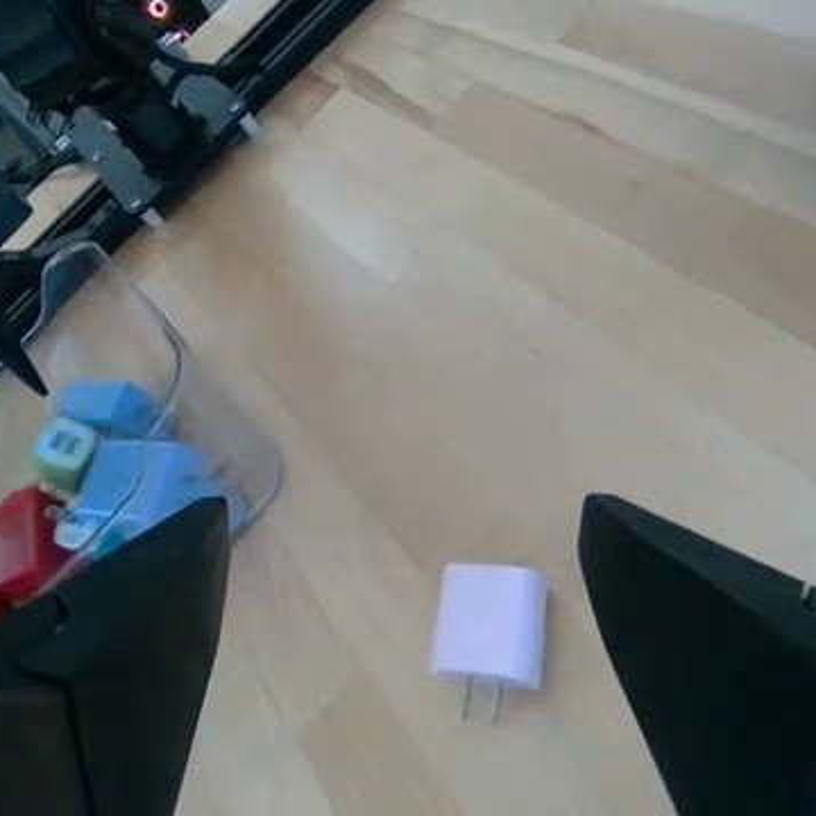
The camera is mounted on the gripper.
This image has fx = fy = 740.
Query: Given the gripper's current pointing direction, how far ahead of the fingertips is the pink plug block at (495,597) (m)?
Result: 0.155 m
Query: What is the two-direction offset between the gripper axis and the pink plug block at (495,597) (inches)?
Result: 2.0 in to the right; 4.8 in down
